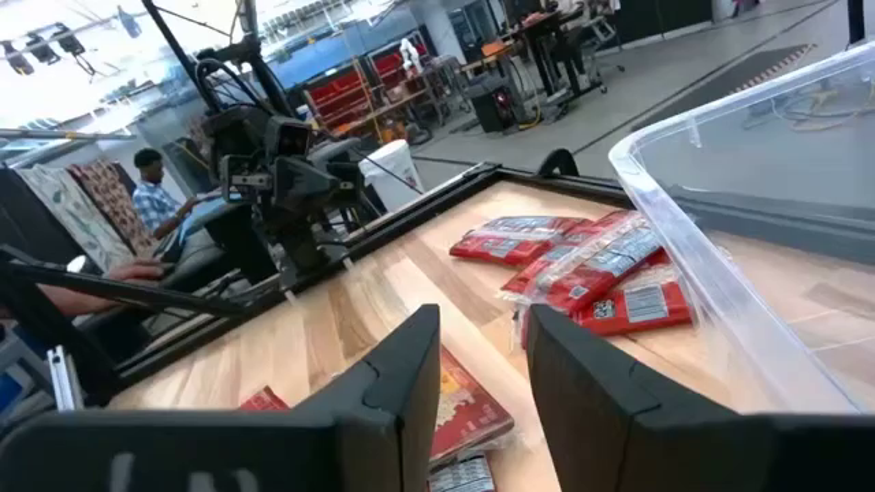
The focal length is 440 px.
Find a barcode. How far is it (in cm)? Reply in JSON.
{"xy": [645, 299], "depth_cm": 33.9}
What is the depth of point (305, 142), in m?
0.60
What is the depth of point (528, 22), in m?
4.48
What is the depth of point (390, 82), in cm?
508.6
